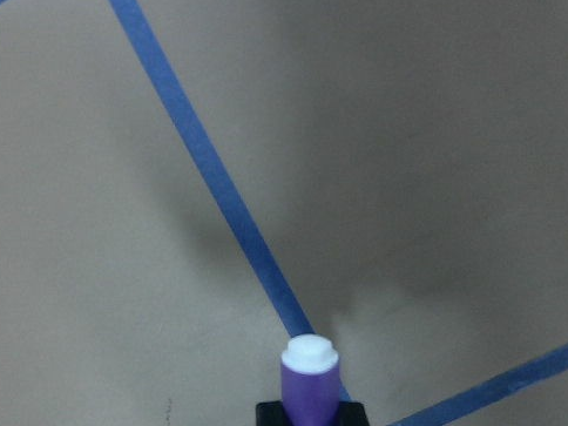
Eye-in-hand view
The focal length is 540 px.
Please tell me the depth of pixel (186, 295) as seen from the camera. (in inches) Number only. 9.0
Find the distance between pixel (149, 121) and the camera. (in inches) Number only. 8.8
How far do you reckon pixel (33, 80) is from pixel (186, 295), in inches? Number only. 4.3
What's the z-distance of pixel (550, 61) from the camera, in inches? Number only. 8.5
I'd like the distance from the camera to pixel (33, 80). (in inches) Number only. 8.9
Is pixel (313, 34) at less than 20 in from the camera? Yep
Give me the depth of pixel (190, 320). (in inches) Number only. 9.1
the depth at pixel (220, 250), in inches? Number only. 9.0
